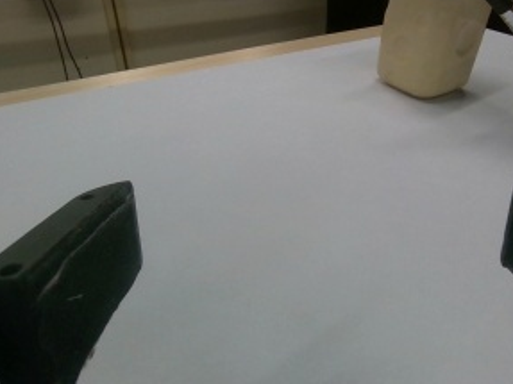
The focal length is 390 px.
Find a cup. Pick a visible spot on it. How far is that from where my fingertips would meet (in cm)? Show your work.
Where the fingertips would meet: pixel (315, 196), depth ≈ 11.4 cm
Cup: pixel (438, 11), depth ≈ 35.3 cm
Forward = object depth - fingertip depth = 35.3 - 11.4 = 23.9 cm
Right of the fingertips ≈ 13.3 cm
Down from the fingertips ≈ -15.3 cm
Straight-line distance = √(forward² + right² + down²) = √(23.9² + 13.3² + (-15.3)²) = 31.3 cm
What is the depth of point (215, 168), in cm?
29.3
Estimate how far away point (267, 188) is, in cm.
27.5
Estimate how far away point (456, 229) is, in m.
0.247
